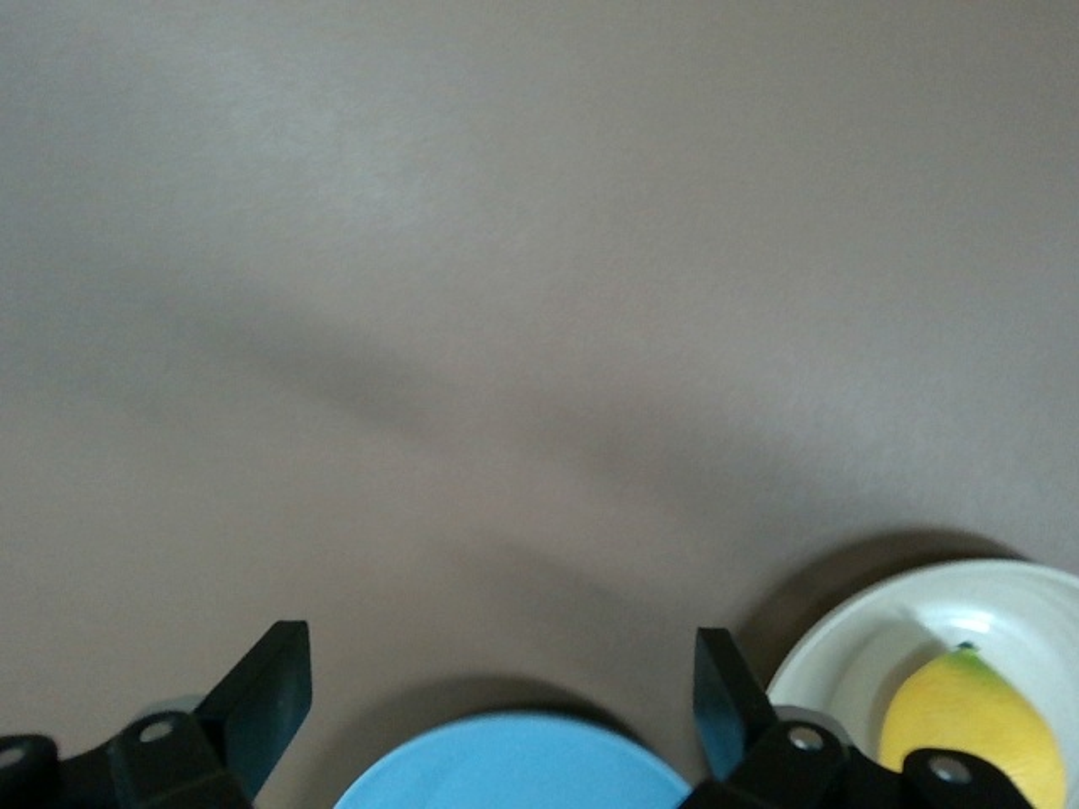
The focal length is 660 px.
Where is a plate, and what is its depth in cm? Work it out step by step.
Pixel: (496, 759)
Endpoints: (380, 760), (661, 760)
Size in pixels = 661 − 380 = 281 px
Actual size ≈ 12.8 cm
Distance from the camera = focal length × actual size / size in pixels = 660 × 12.8 / 281 = 30.1 cm
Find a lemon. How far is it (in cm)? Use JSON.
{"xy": [953, 707], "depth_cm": 26.0}
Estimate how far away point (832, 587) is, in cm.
30.7
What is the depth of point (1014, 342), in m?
0.288
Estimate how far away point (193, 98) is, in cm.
26.4
